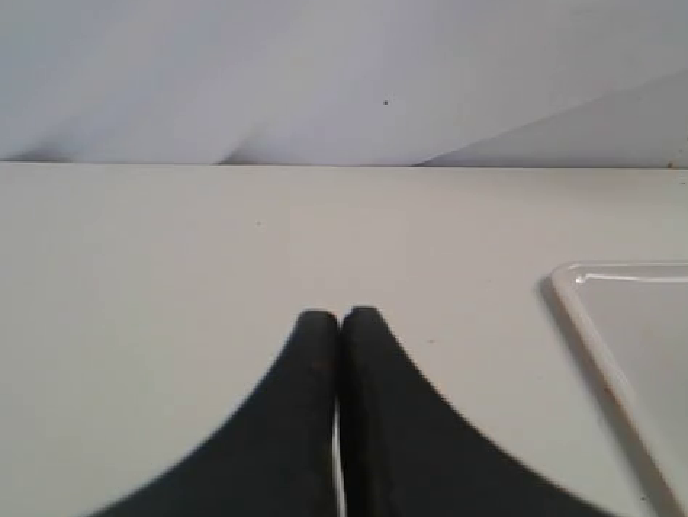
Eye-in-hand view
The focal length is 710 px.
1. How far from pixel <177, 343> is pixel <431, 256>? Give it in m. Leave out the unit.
0.197
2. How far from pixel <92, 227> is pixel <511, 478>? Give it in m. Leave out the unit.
0.550
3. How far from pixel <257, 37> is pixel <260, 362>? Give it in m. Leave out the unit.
0.314
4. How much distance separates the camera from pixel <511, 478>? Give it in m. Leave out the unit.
0.071
